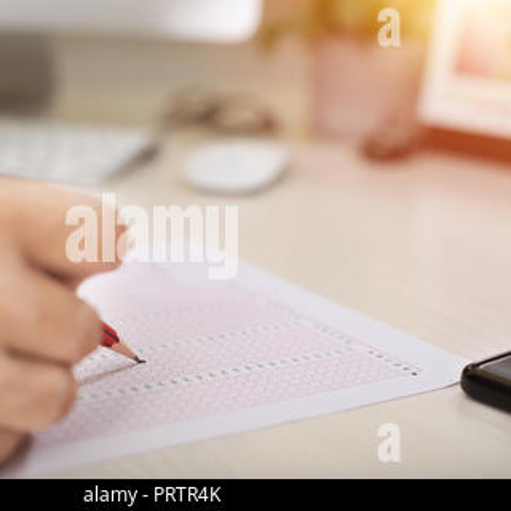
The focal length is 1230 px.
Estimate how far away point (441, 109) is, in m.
1.218
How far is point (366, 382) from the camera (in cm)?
80.1
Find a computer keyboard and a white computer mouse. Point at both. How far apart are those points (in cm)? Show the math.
Computer keyboard: at (15, 146), depth ≈ 121.5 cm
White computer mouse: at (235, 165), depth ≈ 117.6 cm
Difference across the image ≈ 21.5 cm
Depth difference = 121.5 - 117.6 = 3.9 cm
Distance = √(difference across the image² + depth difference²) = √(21.5² + 3.9²) = 21.9 cm
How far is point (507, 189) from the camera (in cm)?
114.3
